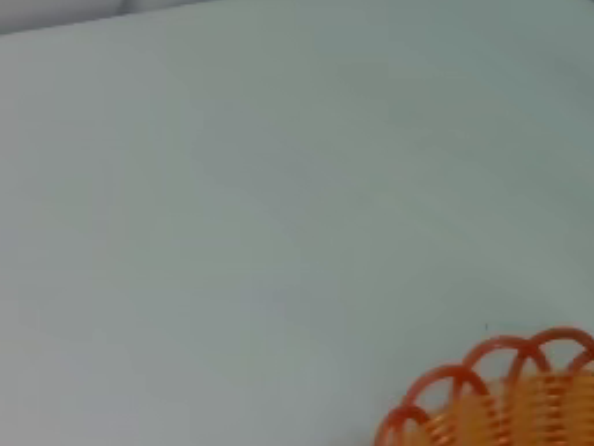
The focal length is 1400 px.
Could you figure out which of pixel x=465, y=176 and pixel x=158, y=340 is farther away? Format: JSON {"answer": "pixel x=465, y=176"}
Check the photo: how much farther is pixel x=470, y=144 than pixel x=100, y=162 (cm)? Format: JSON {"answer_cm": 15.0}
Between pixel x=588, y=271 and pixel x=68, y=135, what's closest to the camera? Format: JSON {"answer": "pixel x=68, y=135"}
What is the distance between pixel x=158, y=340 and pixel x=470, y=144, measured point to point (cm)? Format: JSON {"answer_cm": 26.8}
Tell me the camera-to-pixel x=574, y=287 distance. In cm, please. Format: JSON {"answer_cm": 59.5}
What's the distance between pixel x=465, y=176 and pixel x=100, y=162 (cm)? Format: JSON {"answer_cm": 18.9}
